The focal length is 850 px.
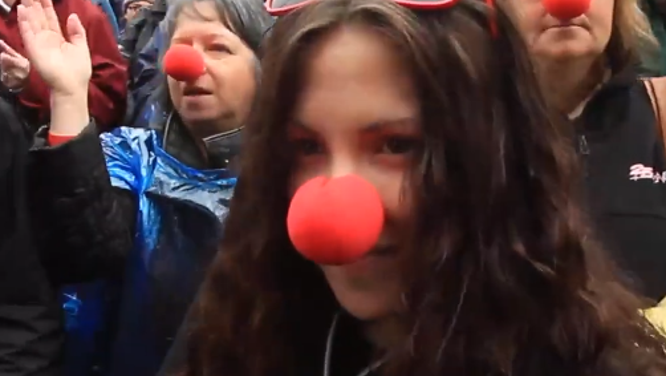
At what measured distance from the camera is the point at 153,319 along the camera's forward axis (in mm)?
2106

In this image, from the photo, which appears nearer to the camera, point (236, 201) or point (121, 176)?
point (236, 201)

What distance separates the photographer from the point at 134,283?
2109 millimetres

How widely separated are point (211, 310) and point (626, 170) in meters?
1.14

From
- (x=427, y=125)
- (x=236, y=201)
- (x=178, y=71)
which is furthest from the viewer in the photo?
(x=178, y=71)

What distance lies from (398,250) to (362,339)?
21cm

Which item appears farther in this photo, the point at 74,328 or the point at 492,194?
the point at 74,328

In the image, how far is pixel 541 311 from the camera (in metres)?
1.17

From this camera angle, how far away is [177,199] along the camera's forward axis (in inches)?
82.3

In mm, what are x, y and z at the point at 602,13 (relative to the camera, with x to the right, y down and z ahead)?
(660, -427, 2151)

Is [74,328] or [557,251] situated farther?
[74,328]

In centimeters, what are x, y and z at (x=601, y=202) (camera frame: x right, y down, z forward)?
(62, 3, 205)

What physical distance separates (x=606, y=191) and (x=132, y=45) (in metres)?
2.76

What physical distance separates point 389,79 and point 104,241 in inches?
39.5

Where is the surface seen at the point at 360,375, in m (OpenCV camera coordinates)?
(0.04, 0.27, 1.24)

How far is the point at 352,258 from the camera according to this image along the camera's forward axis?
102 centimetres

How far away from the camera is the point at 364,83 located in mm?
1124

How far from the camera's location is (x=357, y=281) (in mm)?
1194

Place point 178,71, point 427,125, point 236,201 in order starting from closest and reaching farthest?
point 427,125
point 236,201
point 178,71

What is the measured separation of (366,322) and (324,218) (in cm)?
34

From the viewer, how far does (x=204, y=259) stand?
210 cm

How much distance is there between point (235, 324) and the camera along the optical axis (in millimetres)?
1340

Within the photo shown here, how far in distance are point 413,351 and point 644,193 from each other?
1.13 meters
